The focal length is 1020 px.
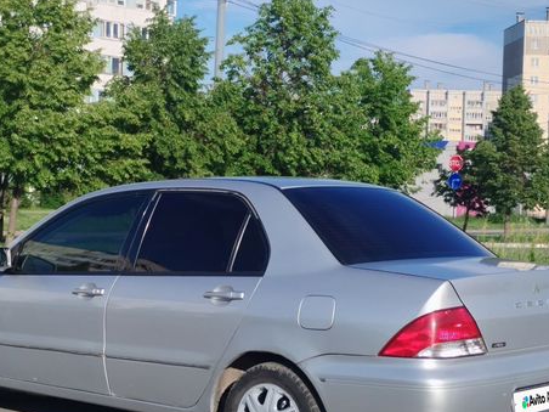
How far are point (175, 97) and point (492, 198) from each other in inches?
704

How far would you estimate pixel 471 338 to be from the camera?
5129 mm

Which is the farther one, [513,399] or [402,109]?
[402,109]

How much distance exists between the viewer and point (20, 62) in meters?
32.1

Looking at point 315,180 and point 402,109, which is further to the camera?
point 402,109

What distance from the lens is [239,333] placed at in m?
5.60

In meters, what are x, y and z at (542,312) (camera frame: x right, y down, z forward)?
(1.44, 0.58, 5.53)

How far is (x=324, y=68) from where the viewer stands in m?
36.8

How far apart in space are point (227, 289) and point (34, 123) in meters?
26.7

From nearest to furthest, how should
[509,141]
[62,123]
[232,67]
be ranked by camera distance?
1. [62,123]
2. [232,67]
3. [509,141]

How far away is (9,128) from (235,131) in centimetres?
850

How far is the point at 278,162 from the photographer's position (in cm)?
3714

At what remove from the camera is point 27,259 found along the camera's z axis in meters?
6.99

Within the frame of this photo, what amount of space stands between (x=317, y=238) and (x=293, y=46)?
3182 cm

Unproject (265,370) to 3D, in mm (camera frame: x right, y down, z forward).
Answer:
(-49, 889, 5504)

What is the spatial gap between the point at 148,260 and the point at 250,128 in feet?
102

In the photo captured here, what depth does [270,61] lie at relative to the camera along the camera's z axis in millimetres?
37086

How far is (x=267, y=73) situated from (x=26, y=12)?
29.3 ft

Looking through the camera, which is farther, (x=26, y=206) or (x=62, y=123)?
(x=26, y=206)

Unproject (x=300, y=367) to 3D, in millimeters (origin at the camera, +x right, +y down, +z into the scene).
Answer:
(137, 845, 5321)

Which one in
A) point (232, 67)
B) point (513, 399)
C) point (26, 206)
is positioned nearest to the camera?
point (513, 399)

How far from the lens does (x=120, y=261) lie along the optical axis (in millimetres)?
6389

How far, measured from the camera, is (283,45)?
121ft
